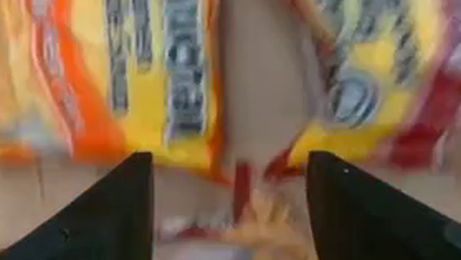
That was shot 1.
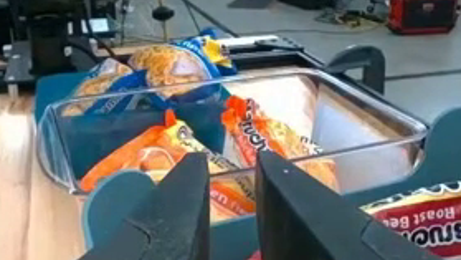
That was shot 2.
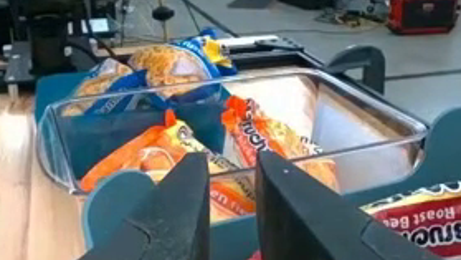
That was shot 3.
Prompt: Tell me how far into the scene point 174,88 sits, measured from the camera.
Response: 0.476 m

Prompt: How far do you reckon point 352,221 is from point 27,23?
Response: 0.678 m

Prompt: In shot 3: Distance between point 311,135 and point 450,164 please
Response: 0.224 m

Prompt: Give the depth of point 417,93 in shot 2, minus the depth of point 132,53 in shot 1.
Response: 2.583 m

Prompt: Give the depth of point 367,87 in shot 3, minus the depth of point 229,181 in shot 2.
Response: 0.417 m

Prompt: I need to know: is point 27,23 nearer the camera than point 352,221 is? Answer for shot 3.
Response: No

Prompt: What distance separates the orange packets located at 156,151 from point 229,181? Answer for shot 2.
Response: 0.089 m

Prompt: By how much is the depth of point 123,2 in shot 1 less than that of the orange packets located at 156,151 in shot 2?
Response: 0.212 m

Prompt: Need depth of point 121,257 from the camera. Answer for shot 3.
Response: 0.065 m

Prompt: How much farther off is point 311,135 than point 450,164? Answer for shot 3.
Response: 0.216 m

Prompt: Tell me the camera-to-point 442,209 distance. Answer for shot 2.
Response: 0.245 m

